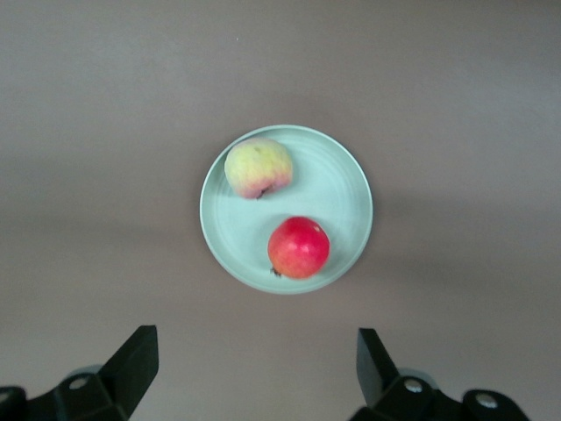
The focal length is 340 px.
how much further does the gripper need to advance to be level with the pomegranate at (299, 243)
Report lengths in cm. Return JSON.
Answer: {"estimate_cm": 23.8}
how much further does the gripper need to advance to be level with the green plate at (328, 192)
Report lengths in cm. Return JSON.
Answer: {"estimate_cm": 29.9}
